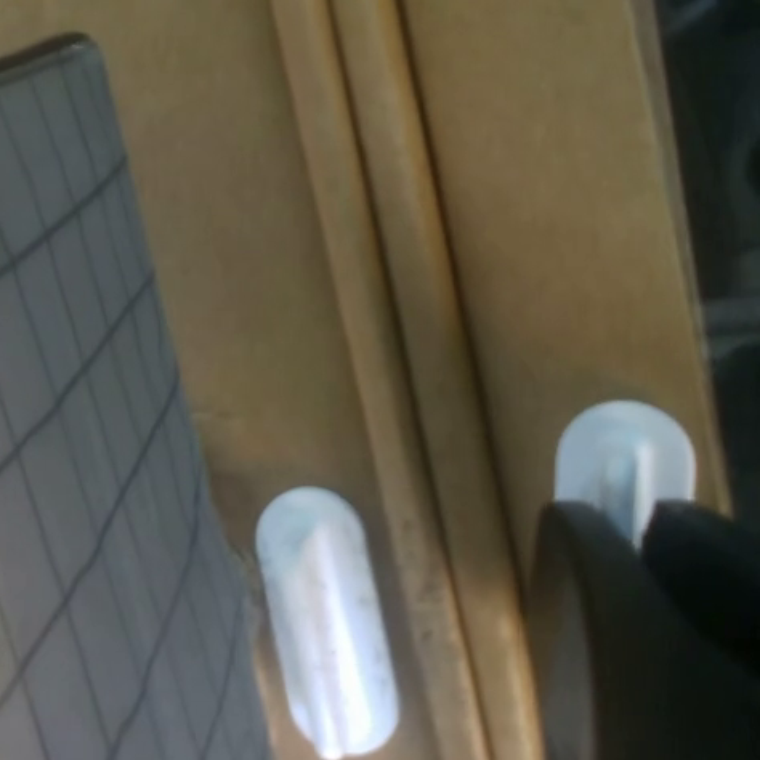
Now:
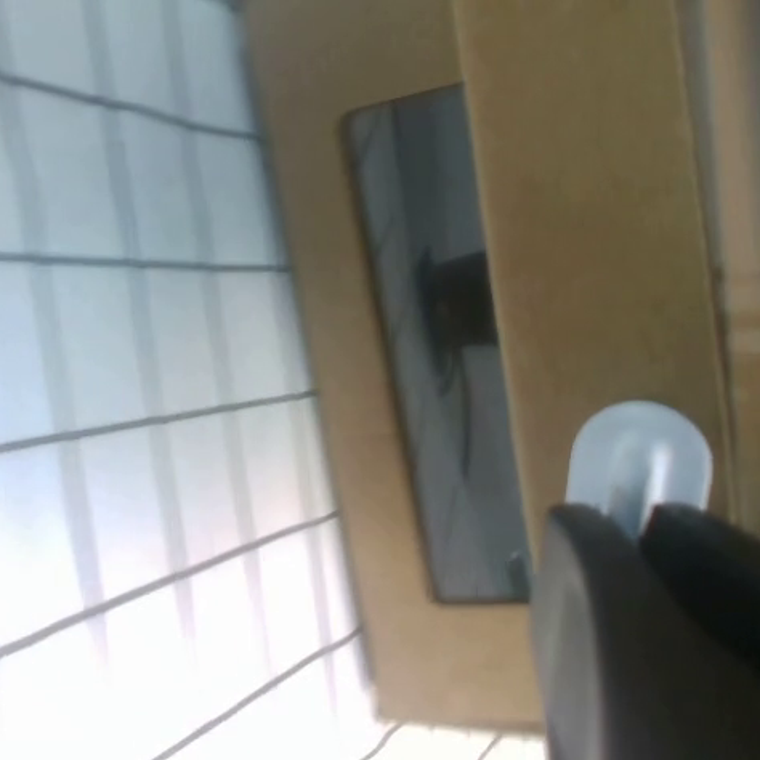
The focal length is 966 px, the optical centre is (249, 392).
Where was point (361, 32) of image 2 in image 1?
out of view
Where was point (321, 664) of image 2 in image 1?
out of view
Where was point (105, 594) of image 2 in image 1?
out of view
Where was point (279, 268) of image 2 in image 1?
out of view
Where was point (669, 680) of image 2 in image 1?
on the gripper
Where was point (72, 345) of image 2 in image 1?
out of view
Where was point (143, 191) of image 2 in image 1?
out of view
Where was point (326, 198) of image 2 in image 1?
out of view
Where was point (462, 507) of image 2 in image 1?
out of view
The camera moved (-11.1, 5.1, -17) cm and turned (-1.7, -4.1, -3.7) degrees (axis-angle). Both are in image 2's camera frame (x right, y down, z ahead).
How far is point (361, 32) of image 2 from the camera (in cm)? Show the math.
Match in image 1: out of view, so can't triangulate
Estimated depth ~ 33.2 cm
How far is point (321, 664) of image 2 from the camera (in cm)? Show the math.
Match in image 1: out of view, so can't triangulate
Estimated depth ~ 36.7 cm
